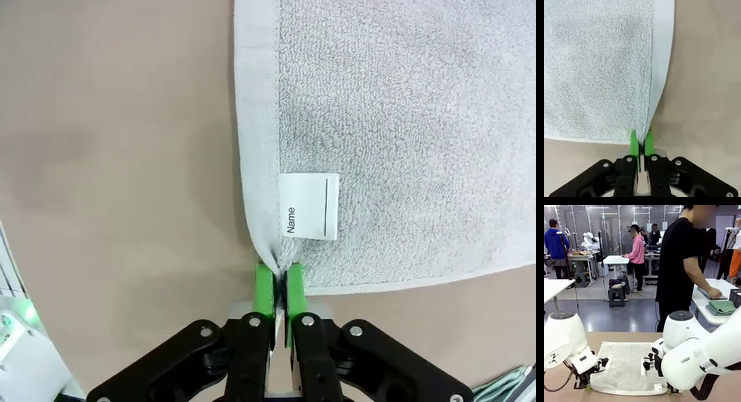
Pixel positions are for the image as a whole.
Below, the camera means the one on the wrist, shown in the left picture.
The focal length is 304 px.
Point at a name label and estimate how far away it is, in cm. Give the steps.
Pixel: (309, 206)
Edge pixels: (309, 173), (309, 239)
Apparent span = 239 - 173 = 66 px
True span ≈ 3.2 cm
Depth = focal length * true span / apparent span = 304 * 3.2 / 66 = 14.7 cm
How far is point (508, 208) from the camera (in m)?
0.157
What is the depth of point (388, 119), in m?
0.130
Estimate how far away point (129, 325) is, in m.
0.166
